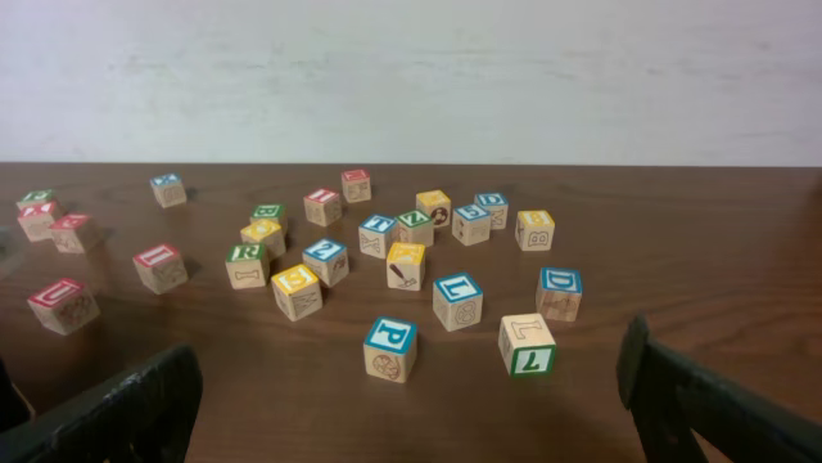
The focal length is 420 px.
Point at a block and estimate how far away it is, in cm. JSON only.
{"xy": [389, 346], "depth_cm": 28.1}
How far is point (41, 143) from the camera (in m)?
0.636
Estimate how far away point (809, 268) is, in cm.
40.0
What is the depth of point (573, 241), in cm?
44.5
